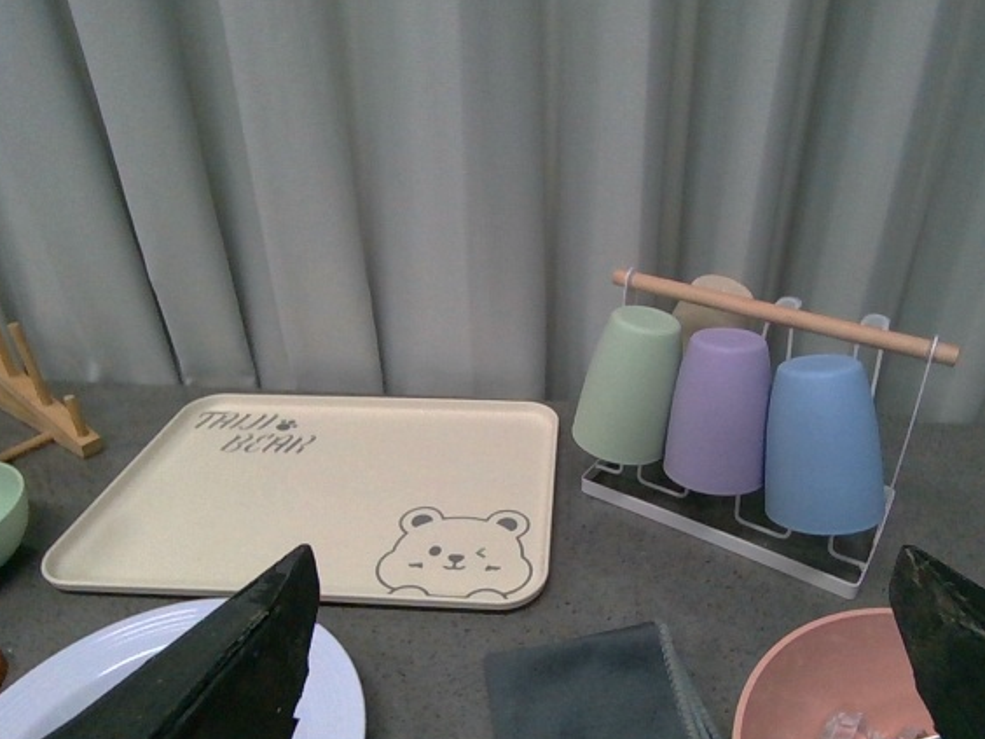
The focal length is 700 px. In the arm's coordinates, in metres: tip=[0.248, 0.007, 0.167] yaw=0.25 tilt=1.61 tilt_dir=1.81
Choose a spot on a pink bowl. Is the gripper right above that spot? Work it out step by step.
Pink bowl: at (812, 720)
Spot straight below the gripper: below the image
Gap right in the image ≈ 0.134 m
Gap up in the image ≈ 0.167 m
Image right, in the arm's axes = (cos(yaw), sin(yaw)) = (cos(0.25), sin(0.25)) = (0.969, 0.247)
Image up, in the arm's axes = (-sin(yaw), cos(yaw)) = (-0.247, 0.969)
Move = gap right × image right + gap up × image up = 0.134 × (0.969, 0.247) + 0.167 × (-0.247, 0.969) = (0.089, 0.195) m
New position = tip + move = (0.248, 0.007) + (0.089, 0.195) = (0.337, 0.202) m
Length of the move = √(0.089² + 0.195²) = 0.214 m
Lined up (within 0.02 m)? 0.214 ≥ 0.02, so no
